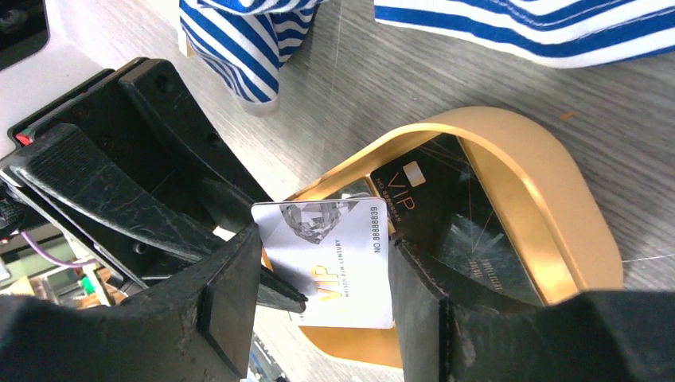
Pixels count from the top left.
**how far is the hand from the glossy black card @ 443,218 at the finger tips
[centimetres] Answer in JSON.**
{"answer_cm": 5.5}

